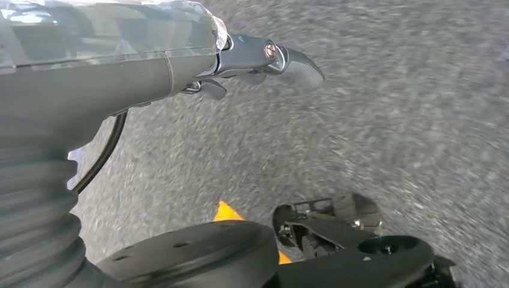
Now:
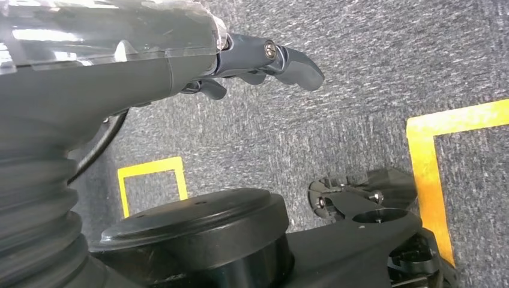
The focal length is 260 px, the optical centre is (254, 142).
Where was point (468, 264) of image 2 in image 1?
out of view
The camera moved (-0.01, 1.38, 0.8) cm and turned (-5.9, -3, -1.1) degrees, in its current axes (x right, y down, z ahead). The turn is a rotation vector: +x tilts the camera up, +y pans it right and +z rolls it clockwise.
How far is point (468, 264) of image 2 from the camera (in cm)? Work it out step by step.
In image 1: out of view, so can't triangulate
Estimated depth ≈ 23.6 cm
